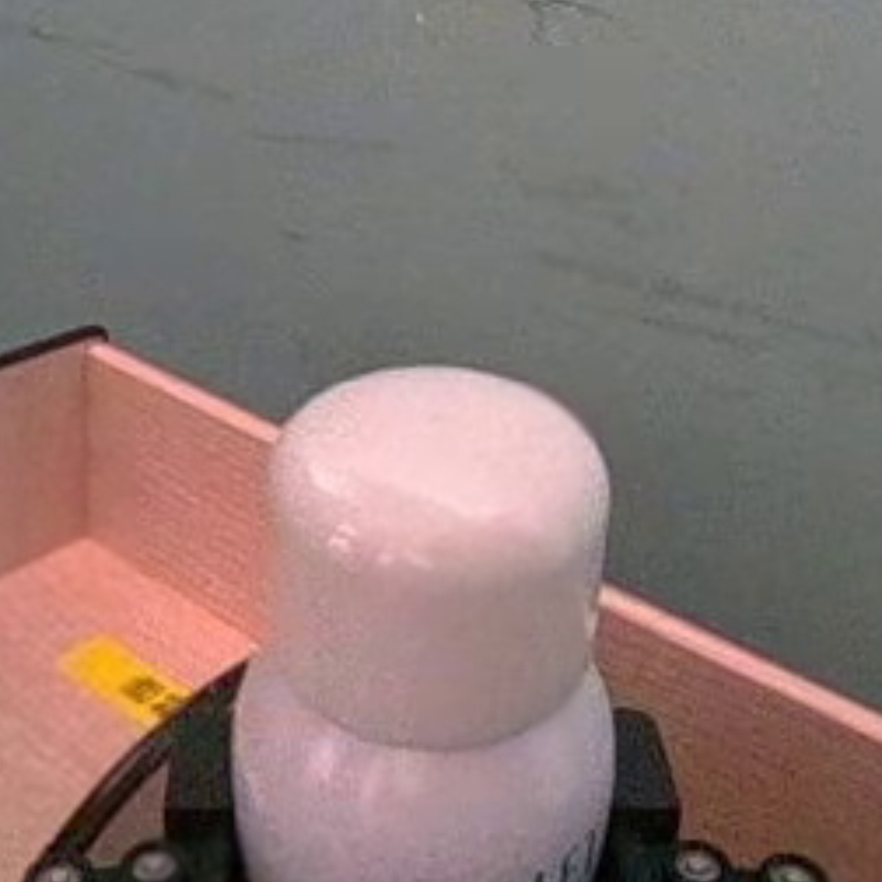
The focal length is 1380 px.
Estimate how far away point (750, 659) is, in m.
0.234
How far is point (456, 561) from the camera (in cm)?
12.1
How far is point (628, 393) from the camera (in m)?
0.333
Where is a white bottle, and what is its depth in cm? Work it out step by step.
Position in the image: (425, 754)
Opposite edges: (235, 717), (606, 711)
Span in the image = sqrt((606 - 235)^2 + (717 - 711)^2) = 371 px
Actual span: about 3.8 cm
Depth = focal length * actual span / span in the image = 1380 * 3.8 / 371 = 14.1 cm
